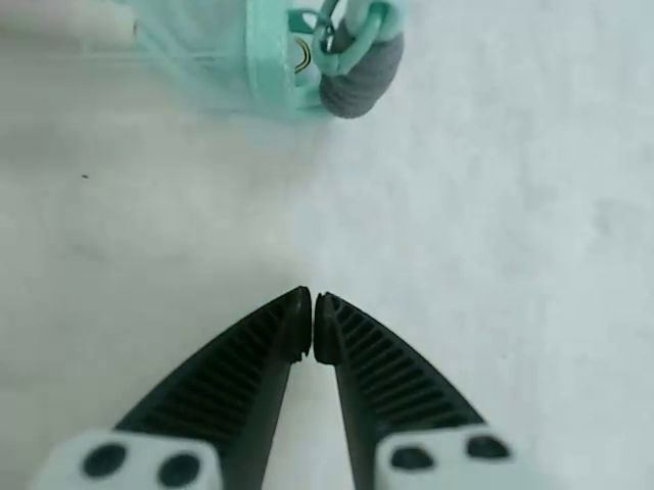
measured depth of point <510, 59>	7in
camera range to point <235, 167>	6in
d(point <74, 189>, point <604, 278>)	8in
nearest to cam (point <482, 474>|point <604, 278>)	point <482, 474>
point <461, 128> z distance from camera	7in
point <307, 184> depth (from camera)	7in
